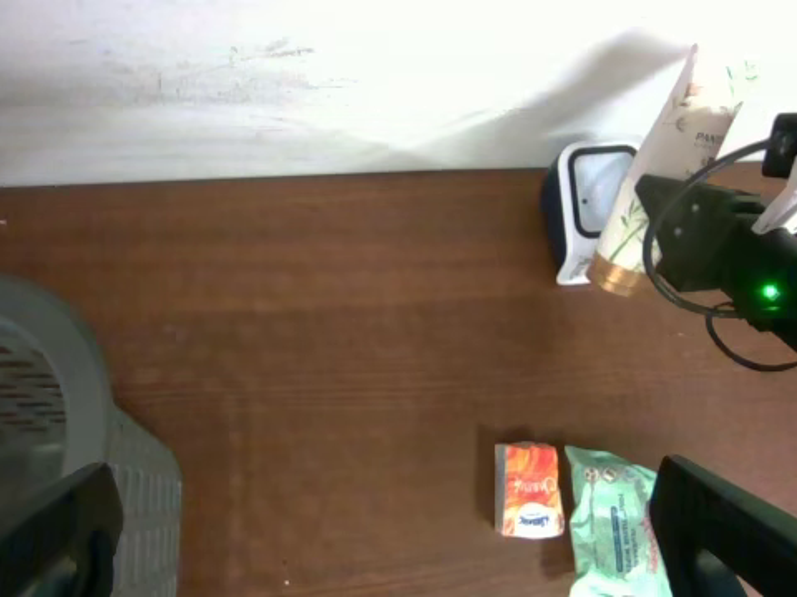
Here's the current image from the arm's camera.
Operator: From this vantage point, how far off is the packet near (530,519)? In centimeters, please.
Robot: 46 cm.
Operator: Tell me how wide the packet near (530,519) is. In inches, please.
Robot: 2 in.
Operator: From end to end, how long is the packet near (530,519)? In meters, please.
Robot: 0.08 m.
